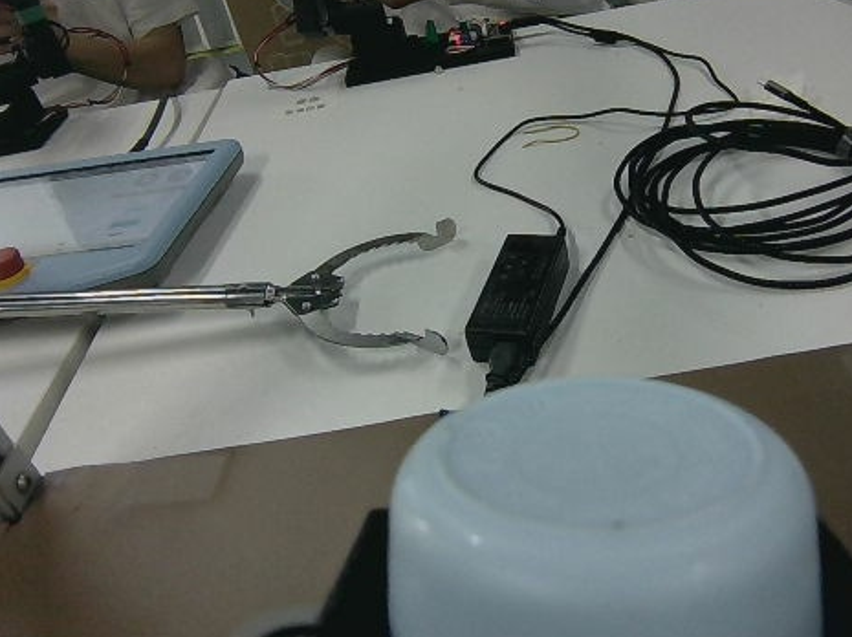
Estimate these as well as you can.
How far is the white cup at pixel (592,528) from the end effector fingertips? 5.0 centimetres
